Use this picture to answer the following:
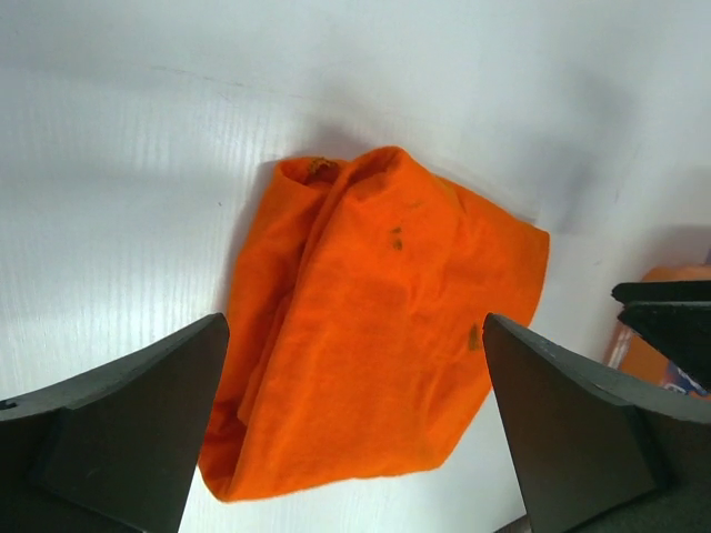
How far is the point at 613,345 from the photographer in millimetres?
504

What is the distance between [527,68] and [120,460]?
1.002 ft

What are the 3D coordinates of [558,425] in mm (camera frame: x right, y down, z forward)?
(45, 32, 94)

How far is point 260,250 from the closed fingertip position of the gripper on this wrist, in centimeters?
8.5

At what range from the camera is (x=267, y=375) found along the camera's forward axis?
222 millimetres

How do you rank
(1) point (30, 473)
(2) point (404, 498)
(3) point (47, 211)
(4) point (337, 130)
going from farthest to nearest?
1. (2) point (404, 498)
2. (4) point (337, 130)
3. (3) point (47, 211)
4. (1) point (30, 473)

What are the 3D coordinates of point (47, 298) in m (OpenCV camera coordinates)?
(-0.132, 0.009, 0.184)

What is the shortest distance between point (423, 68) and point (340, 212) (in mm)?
100

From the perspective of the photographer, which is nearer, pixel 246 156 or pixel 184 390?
pixel 184 390

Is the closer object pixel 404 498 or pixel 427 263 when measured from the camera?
pixel 427 263

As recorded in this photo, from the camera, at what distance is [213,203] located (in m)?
0.207

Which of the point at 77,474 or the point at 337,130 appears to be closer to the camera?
the point at 77,474

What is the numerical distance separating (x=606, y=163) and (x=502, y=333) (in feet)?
1.045

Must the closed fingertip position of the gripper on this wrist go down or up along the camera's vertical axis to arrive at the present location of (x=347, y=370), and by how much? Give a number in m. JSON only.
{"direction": "down", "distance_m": 0.037}

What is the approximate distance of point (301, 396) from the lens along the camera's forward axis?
23.2 cm

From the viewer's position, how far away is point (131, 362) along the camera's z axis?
99mm

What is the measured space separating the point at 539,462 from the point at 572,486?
17 millimetres

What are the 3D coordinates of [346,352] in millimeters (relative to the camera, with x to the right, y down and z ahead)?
(-4, 43, 249)

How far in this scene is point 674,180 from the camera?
1.489 ft

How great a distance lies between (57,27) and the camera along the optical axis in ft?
0.502

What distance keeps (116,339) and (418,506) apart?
30.6 centimetres

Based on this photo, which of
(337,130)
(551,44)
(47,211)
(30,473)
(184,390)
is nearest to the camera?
(30,473)

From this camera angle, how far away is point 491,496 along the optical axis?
453 mm

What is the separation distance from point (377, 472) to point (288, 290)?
0.507 feet

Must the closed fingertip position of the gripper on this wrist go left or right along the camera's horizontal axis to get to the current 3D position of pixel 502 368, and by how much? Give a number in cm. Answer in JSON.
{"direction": "right", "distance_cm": 4.7}

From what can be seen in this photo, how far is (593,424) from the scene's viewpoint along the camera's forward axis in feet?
0.259

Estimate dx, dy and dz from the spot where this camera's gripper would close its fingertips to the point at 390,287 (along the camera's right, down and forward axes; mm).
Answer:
(23, -12, 104)
